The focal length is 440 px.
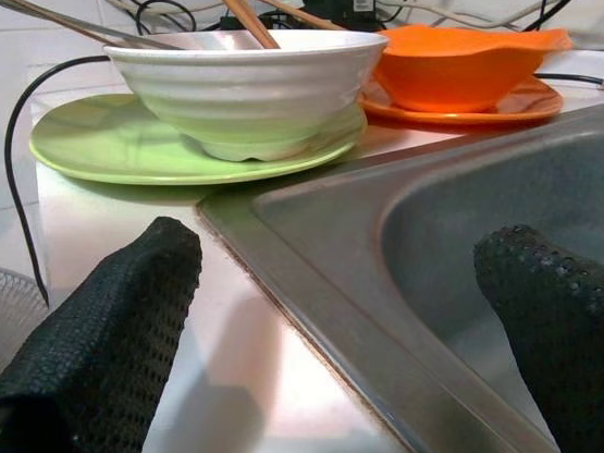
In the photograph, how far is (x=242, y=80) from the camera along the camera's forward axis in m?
0.191

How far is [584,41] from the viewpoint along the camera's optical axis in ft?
1.591

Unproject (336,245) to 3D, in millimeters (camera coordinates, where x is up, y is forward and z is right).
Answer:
(-8, 179, 14)

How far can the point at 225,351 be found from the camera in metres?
0.126

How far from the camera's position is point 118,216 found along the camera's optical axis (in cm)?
20.3

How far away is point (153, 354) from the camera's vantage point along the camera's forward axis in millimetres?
75

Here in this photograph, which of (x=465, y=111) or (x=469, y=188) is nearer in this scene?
(x=469, y=188)

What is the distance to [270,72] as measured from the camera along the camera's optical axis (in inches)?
7.47

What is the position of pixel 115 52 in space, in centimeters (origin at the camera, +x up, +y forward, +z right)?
(8.1, 20.3, -8.7)

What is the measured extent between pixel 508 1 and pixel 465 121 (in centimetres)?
34.1

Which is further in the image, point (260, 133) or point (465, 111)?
point (465, 111)

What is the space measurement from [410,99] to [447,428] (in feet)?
0.981

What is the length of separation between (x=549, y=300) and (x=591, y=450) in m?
0.023

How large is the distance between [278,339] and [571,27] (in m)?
0.552

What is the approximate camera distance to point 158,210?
205 millimetres

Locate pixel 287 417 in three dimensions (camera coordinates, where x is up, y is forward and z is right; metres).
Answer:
(-0.045, 0.105, -0.003)

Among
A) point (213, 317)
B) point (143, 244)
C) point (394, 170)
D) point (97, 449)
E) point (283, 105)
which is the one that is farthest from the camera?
point (394, 170)

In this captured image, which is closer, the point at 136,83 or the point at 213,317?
the point at 213,317

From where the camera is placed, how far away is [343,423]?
0.335 feet

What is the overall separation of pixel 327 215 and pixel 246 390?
10.4 cm

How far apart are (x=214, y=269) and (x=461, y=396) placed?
94 mm

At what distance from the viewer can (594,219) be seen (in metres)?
0.356

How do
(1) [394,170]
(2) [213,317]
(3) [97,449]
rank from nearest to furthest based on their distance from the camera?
(3) [97,449], (2) [213,317], (1) [394,170]
